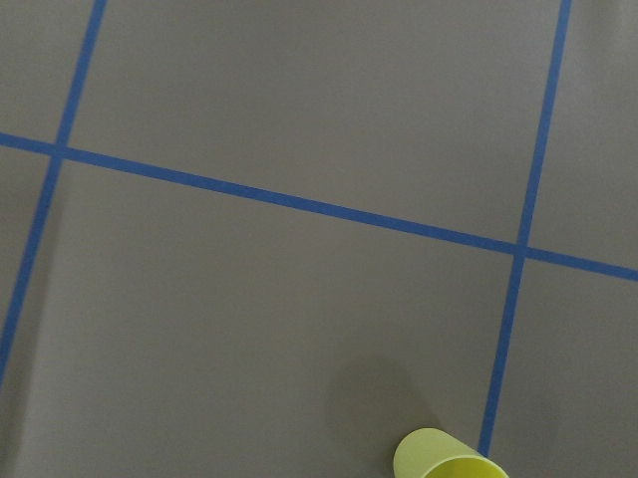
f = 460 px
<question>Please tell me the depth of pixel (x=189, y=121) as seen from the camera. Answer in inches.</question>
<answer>15.0 inches.</answer>
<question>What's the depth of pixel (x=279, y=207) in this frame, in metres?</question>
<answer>Pixel (x=279, y=207) sits about 0.383 metres away.</answer>
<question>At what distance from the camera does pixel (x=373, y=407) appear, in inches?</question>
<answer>Roughly 15.0 inches.</answer>
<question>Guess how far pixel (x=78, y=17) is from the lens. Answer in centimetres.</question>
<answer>Around 37.7 centimetres.</answer>
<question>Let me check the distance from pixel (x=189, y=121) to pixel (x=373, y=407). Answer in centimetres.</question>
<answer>Best guess: 27.9 centimetres.</answer>
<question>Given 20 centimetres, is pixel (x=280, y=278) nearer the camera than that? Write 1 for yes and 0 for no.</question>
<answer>0</answer>
